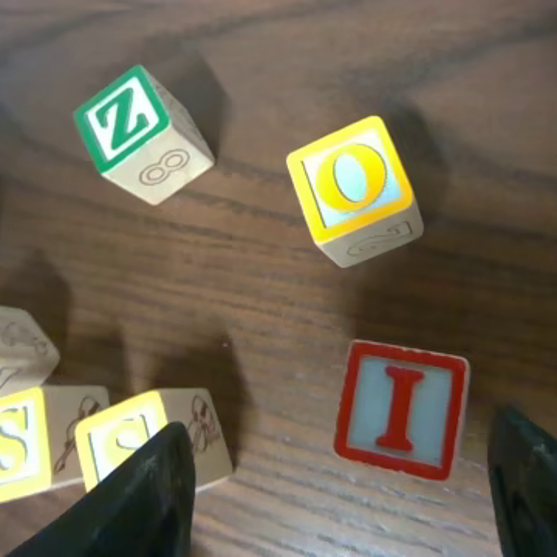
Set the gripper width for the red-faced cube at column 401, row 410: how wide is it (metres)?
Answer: 0.029 m.
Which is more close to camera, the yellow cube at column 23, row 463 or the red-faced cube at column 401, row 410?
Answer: The red-faced cube.
